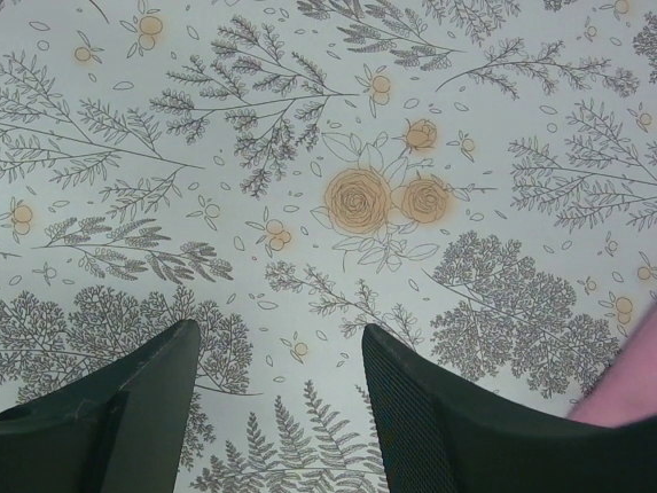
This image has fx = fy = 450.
**Please report the left/right offset of the pink cloth at [625, 398] from the gripper.
A: right: 205mm B: left: 205mm**
A: right: 205mm

**How far forward of the tool tip is the pink cloth at [625, 398], along the tool axis?
A: 6mm B: 19mm C: 11mm D: 33mm**
D: 33mm

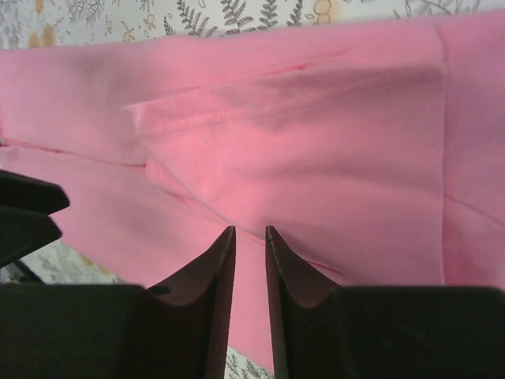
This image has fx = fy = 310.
**Please report the left/right offset of the pink cloth at [353, 137] from the gripper.
A: right: 46mm B: left: 46mm**
A: right: 46mm

**How far forward of the tool tip is the pink cloth at [353, 137], along the tool axis?
A: 127mm B: 26mm C: 12mm D: 58mm**
B: 26mm

